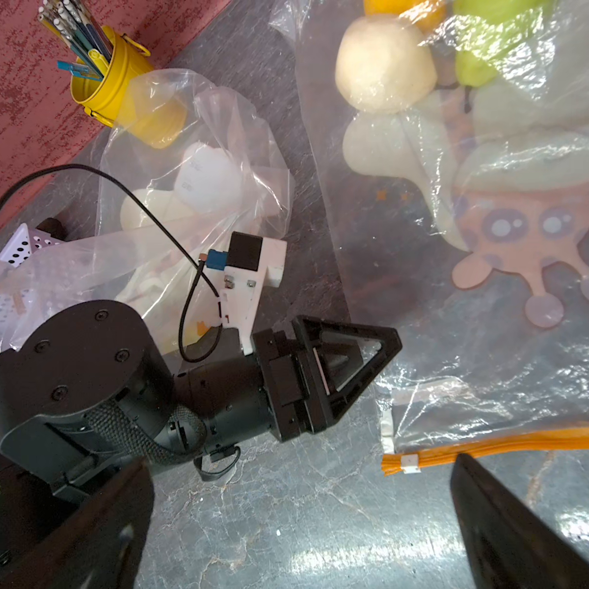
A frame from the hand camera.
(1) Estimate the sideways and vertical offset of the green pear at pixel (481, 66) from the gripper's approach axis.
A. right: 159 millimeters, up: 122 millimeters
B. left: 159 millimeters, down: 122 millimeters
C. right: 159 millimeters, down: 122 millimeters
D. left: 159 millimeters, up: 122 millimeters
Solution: A
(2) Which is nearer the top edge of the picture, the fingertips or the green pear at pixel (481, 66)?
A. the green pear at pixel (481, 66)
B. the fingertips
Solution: A
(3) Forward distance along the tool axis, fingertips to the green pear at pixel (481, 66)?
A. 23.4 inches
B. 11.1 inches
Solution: B
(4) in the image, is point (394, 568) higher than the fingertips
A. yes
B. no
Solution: B
